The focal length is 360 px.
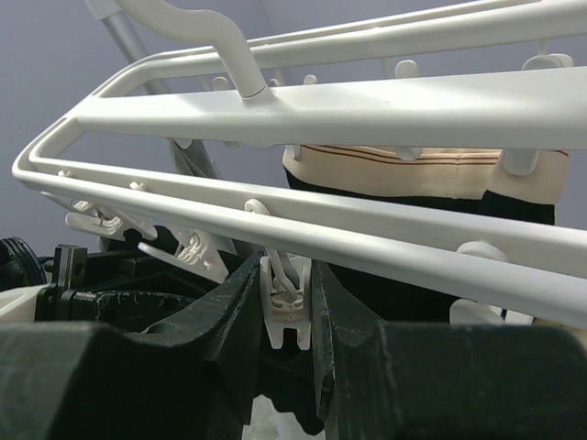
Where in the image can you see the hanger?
[330, 110]

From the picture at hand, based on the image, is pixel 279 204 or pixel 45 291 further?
pixel 45 291

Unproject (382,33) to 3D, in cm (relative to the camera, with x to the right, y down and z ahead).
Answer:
(4.2, -9.4, 18.2)

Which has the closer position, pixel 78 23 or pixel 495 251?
pixel 495 251

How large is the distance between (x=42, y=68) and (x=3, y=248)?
0.49 m

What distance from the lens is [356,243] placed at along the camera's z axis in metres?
0.11

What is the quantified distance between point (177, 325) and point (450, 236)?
0.248 feet

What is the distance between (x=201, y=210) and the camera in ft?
0.42

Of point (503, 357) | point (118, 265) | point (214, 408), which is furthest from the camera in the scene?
point (118, 265)

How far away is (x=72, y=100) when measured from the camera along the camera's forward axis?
0.58 meters

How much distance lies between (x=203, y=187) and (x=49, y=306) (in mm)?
89

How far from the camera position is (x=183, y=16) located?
4.85 inches

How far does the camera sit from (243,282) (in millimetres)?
110

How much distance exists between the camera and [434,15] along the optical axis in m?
0.17

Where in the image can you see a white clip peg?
(279, 294)

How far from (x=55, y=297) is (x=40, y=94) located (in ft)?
1.79

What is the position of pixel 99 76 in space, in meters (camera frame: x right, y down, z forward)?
(-0.329, -0.231, 0.582)

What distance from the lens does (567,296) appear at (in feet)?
0.27

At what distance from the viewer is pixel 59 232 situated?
0.64 metres
